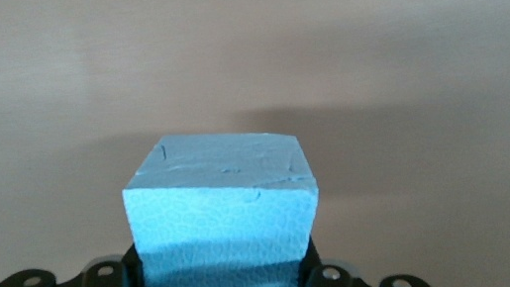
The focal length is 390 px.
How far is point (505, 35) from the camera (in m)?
0.252
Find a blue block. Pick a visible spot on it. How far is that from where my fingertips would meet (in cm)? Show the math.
Where the fingertips would meet: pixel (227, 253), depth ≈ 16.4 cm
Blue block: pixel (221, 207), depth ≈ 11.6 cm
Forward = object depth - fingertip depth = 11.6 - 16.4 = -4.8 cm
Right of the fingertips ≈ 0.1 cm
Down from the fingertips ≈ -3.2 cm
Distance = √(forward² + right² + down²) = √((-4.8)² + 0.1² + (-3.2)²) = 5.8 cm
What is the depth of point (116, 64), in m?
0.246
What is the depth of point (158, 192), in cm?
11.3
